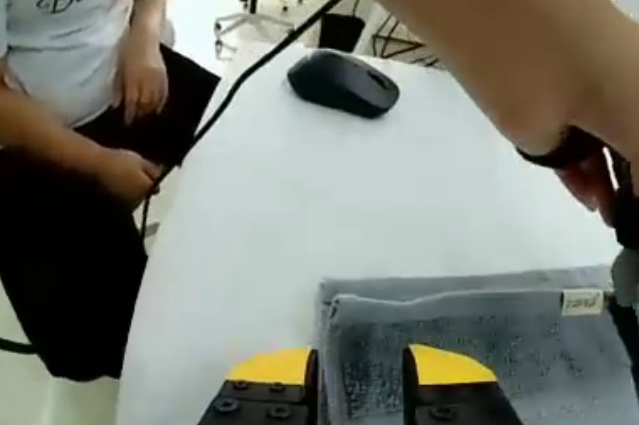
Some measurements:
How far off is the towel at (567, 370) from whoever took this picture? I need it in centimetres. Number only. 15.3
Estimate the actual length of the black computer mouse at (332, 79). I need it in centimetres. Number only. 9.8
